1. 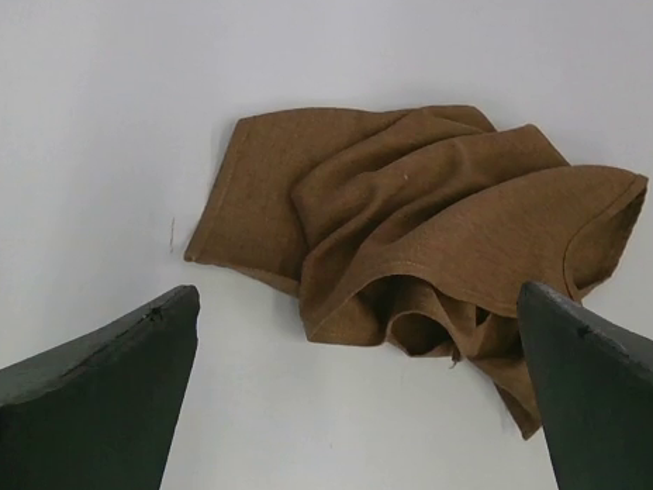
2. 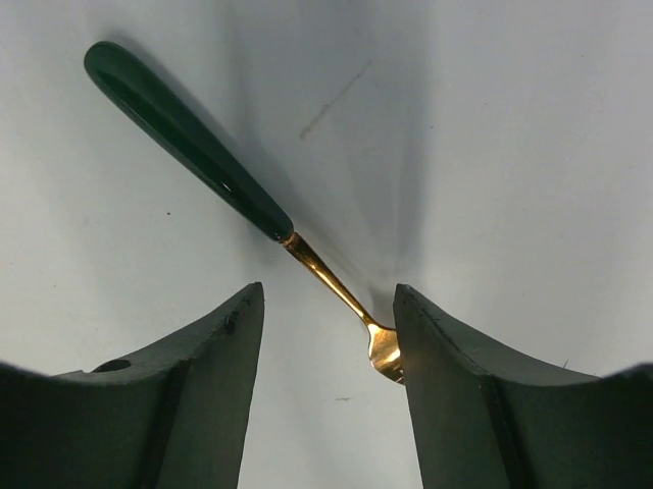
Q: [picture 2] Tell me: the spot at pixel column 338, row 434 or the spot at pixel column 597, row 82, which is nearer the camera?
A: The spot at pixel column 597, row 82.
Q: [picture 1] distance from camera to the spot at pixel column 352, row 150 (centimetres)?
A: Roughly 41.5 cm.
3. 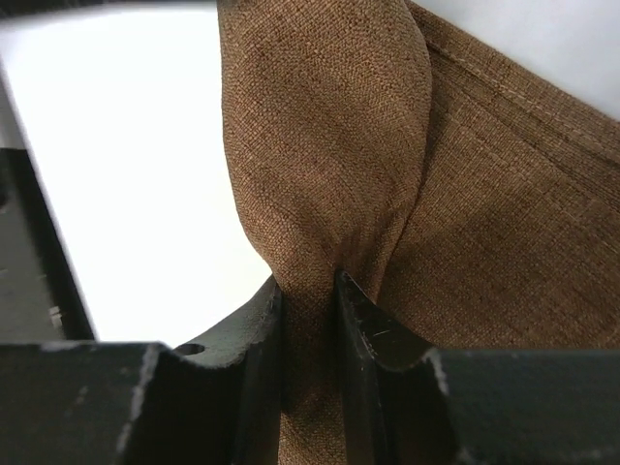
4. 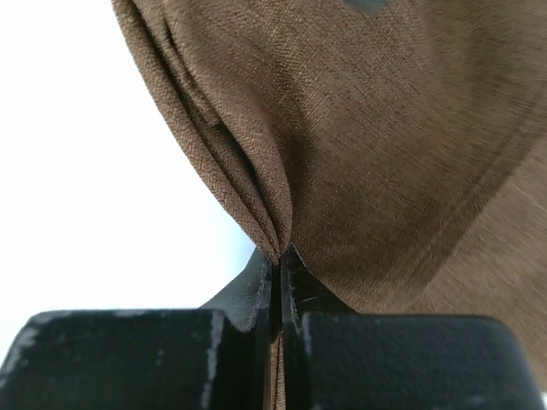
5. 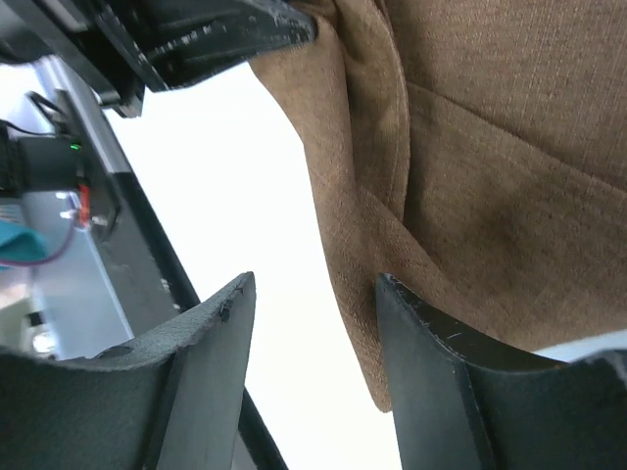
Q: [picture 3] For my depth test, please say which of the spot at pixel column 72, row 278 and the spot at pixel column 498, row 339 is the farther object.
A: The spot at pixel column 72, row 278.
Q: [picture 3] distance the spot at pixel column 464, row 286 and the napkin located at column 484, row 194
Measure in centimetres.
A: Roughly 3.2 cm.
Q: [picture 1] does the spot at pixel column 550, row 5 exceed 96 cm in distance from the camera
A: No.
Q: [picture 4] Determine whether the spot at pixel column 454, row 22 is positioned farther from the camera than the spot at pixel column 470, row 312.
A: No.
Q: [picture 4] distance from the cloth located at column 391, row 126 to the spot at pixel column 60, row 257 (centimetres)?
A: Roughly 17.6 cm.
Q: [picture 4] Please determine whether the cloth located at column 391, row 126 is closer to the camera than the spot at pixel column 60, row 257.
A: Yes.
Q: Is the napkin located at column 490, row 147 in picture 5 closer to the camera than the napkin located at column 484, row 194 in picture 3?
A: No.
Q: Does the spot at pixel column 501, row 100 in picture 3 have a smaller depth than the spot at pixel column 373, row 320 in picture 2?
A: Yes.
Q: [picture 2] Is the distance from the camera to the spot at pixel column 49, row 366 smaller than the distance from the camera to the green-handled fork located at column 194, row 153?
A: No.
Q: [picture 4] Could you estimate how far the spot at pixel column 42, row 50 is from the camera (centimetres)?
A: Roughly 15.7 cm.
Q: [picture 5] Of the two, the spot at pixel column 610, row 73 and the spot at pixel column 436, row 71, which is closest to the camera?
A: The spot at pixel column 610, row 73.
